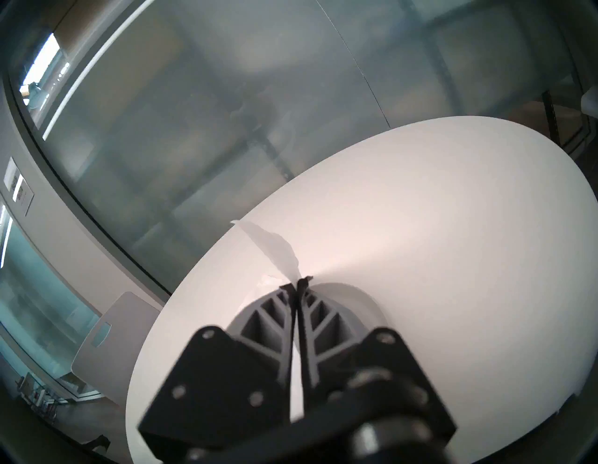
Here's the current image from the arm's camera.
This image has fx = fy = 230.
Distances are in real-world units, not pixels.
Euclidean the point at column 397, row 201–the point at column 487, row 408: 28.7 centimetres
the point at column 265, row 2 / the point at column 437, row 284 distance: 96.3 centimetres
farther from camera (the point at column 487, row 408 vs the point at column 397, row 201): The point at column 397, row 201
the point at column 437, row 284 distance from viewpoint: 20.0 centimetres
sensor-to-point at column 265, row 2 distance: 64.9 centimetres
viewer distance to the point at column 113, row 281: 107.8 centimetres
the point at column 430, row 116 depth estimate: 82.3 centimetres
distance between the point at column 283, row 136 and the point at column 430, row 116: 58.7 centimetres
